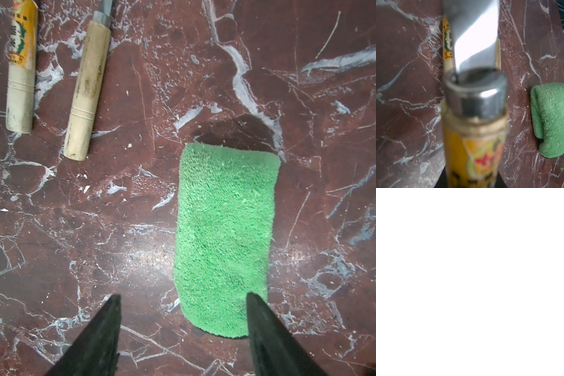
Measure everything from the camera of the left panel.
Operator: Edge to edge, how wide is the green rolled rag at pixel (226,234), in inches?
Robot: 3 in
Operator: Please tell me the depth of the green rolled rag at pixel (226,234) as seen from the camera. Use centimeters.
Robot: 17 cm
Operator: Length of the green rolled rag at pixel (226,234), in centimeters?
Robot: 16 cm
